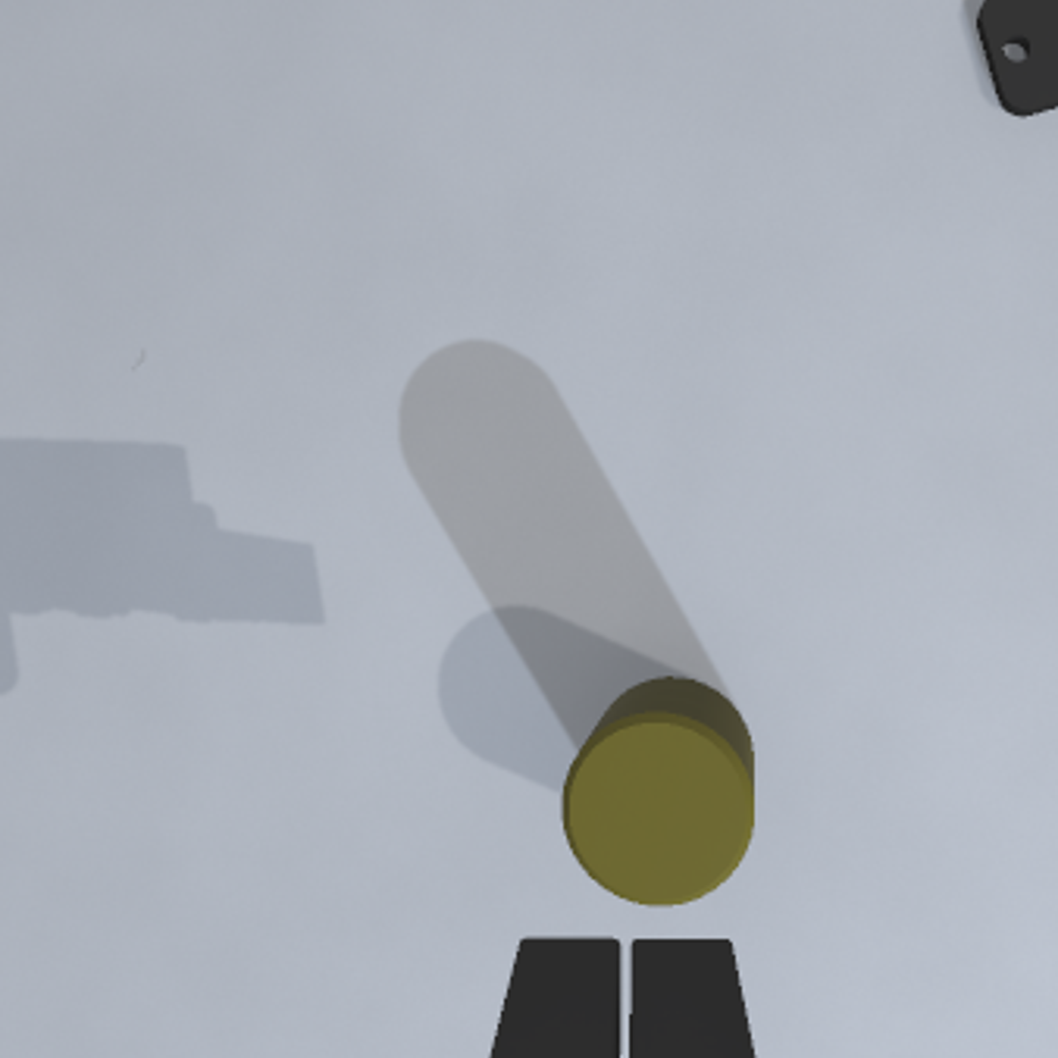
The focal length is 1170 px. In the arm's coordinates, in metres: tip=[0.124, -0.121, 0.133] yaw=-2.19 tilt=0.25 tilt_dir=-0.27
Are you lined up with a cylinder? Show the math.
Cylinder: pixel (662, 793)
Spot straight below the gripper: (667, 828)
Error right in the image ≈ -0.001 m
Error up in the image ≈ 0.004 m
Image right, in the arm's axes = (cos(yaw), sin(yaw)) = (cos(-2.19), sin(-2.19)) = (-0.580, -0.814)
Image up, in the arm's axes = (-sin(yaw), cos(yaw)) = (0.814, -0.580)
Move = error right × image right + error up × image up = -0.001 × (-0.580, -0.814) + 0.004 × (0.814, -0.580) = (0.004, -0.002) m
Target = tip + move = (0.124, -0.121) + (0.004, -0.002) = (0.128, -0.123) m
Length of the move = √(0.004² + (-0.002)²) = 0.004 m
Lined up (within 0.02 m)? 0.004 < 0.02, so yes
